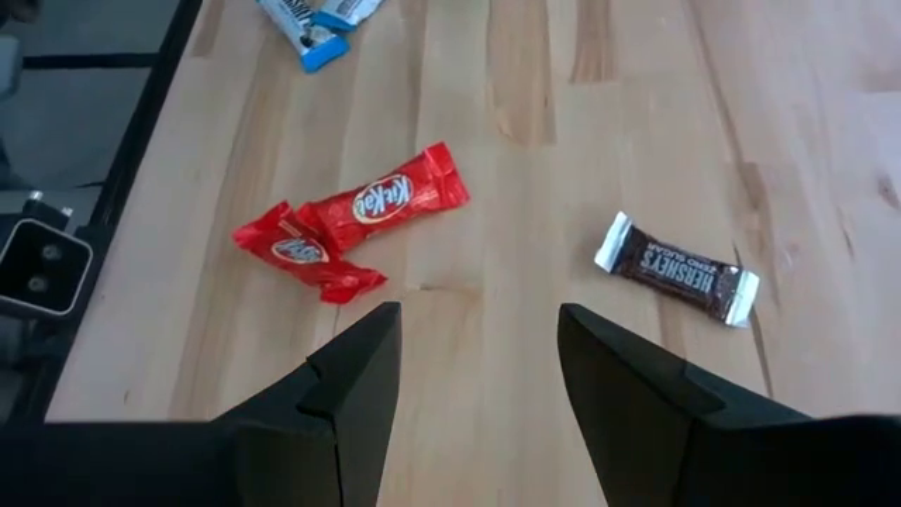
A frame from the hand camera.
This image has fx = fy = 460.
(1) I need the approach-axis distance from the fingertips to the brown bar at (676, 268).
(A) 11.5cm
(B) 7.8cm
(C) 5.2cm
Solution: A
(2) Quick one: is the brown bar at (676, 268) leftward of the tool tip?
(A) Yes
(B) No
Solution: B
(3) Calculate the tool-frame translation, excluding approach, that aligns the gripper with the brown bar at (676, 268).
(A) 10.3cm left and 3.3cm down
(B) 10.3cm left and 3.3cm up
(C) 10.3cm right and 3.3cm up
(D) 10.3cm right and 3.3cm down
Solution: D
